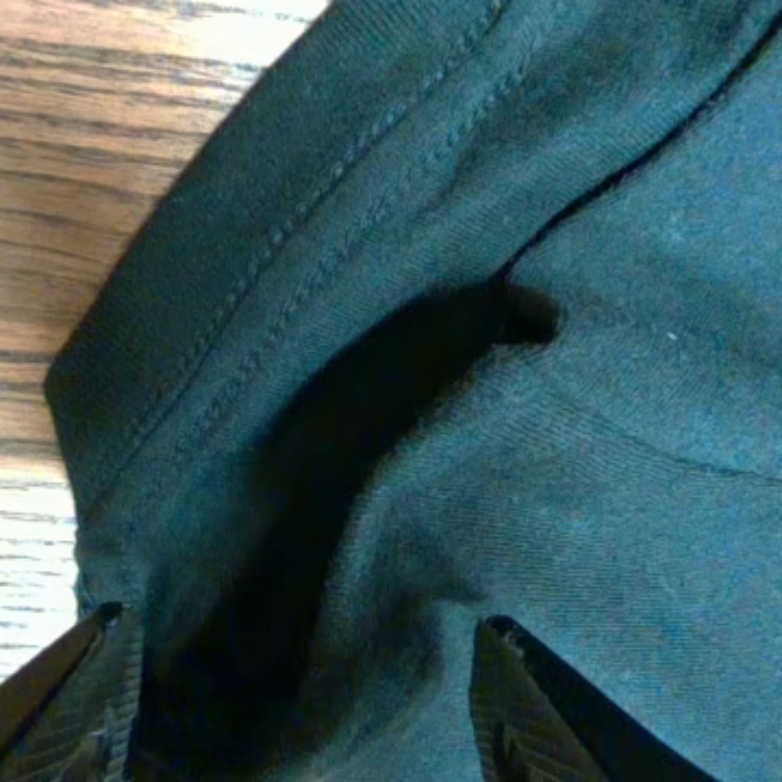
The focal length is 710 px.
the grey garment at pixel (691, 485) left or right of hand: right
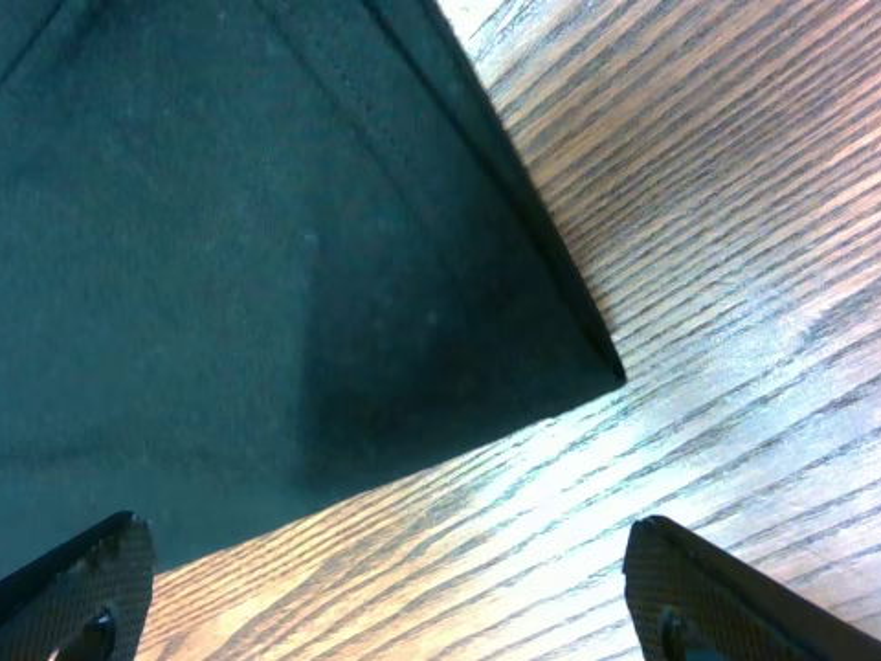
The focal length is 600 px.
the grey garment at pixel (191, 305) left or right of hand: left
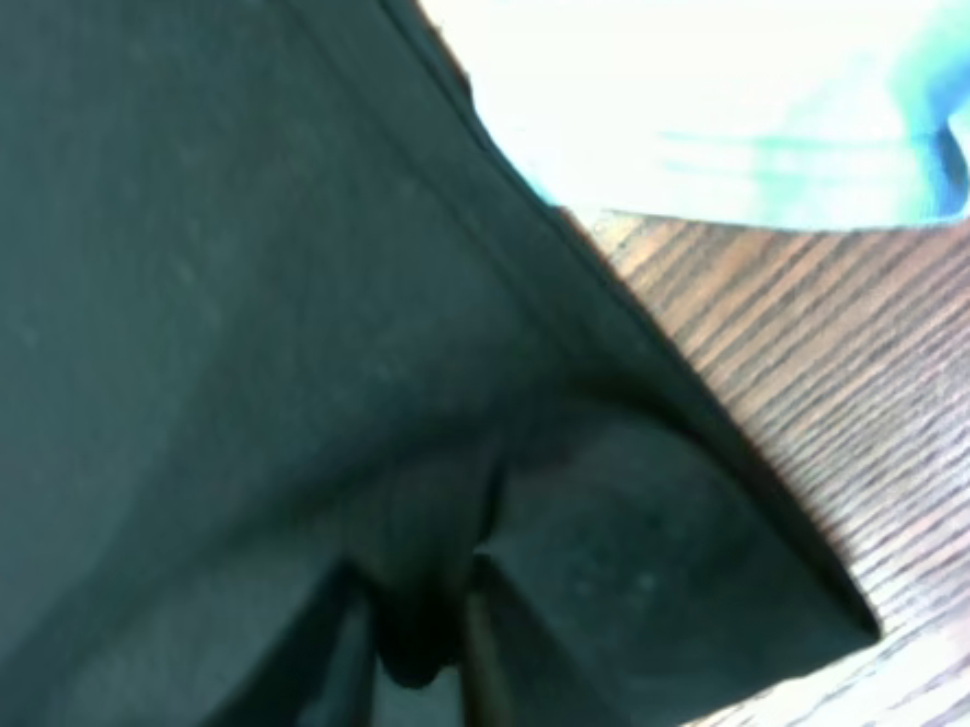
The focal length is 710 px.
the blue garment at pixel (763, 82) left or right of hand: right
